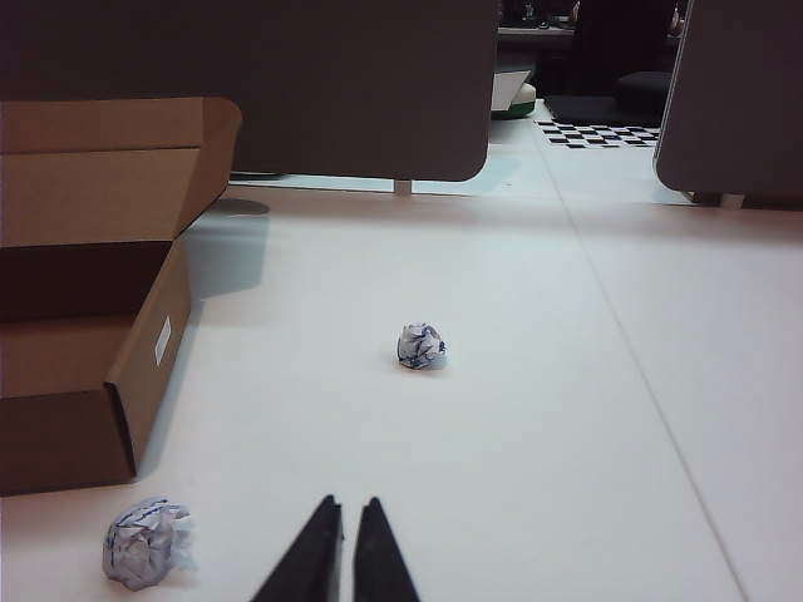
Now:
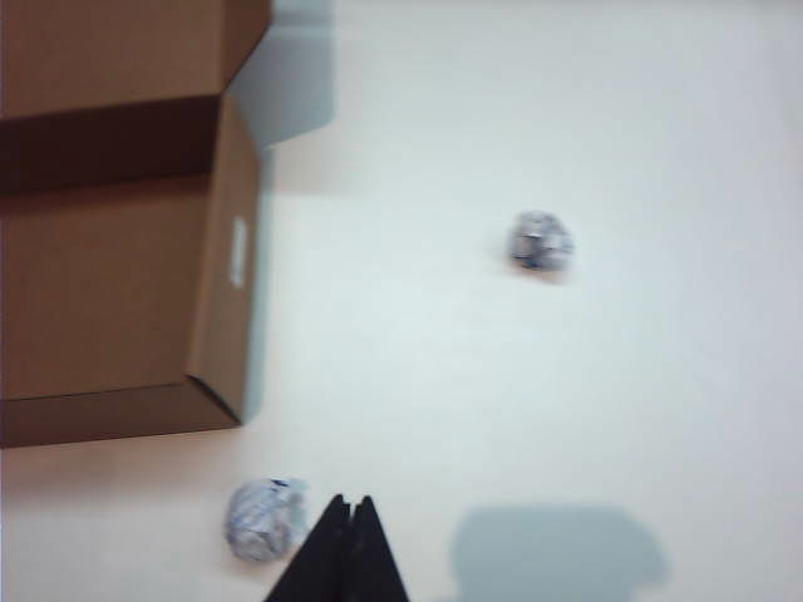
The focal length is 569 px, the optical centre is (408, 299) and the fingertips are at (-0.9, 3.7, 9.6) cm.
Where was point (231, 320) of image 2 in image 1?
[148, 380]
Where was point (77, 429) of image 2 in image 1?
out of view
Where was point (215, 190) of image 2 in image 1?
[152, 290]
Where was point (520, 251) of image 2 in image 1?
[403, 352]
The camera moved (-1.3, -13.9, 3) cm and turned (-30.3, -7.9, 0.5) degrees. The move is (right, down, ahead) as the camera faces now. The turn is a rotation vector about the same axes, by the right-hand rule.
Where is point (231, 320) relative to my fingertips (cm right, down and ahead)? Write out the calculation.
Same point in image 1: (148, 380)
Lens distortion: small
Corrected for the turn = (148, 380) rotated by (30.3, 7.9, -0.5) degrees = (225, 72)
Disparity in y = 72 - 320 = -248 px
Pixels from centre = 72 - 299 = -227 px
Depth = (focal length × move down - pixels from centre × move ahead) / disparity = (569 × (-13.9) - (-227) × 3) / (-248) = (-7909.1 - (-681)) / (-248) = -7228.1 / (-248) = 29.1 cm
Right of the camera = (x - centre x) × depth / focal length = (231 - 408) × 29.1 / 569 = -9.1 cm
Down from the camera = (y - centre y) × depth / focal length = (320 - 299) × 29.1 / 569 = 1.1 cm
Offset = (right, down, depth) - fingertips = (-9.1, 1.1, 29.1) - (-0.9, 3.7, 9.6) = (-8.2, -2.6, 19.5) cm
Between the fingers? no
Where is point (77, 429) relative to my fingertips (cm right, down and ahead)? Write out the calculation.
Same point in image 1: out of view, so can't triangulate
Depth by eye ≈ 27.9 cm
Right of the camera = (x - centre x) × depth / focal length = (77 - 408) × 27.9 / 569 = -16.2 cm
Down from the camera = (y - centre y) × depth / focal length = (429 - 299) × 27.9 / 569 = 6.4 cm
Offset = (right, down, depth) - fingertips = (-16.2, 6.4, 27.9) - (-0.9, 3.7, 9.6) = (-15.3, 2.7, 18.3) cm
Between the fingers? no
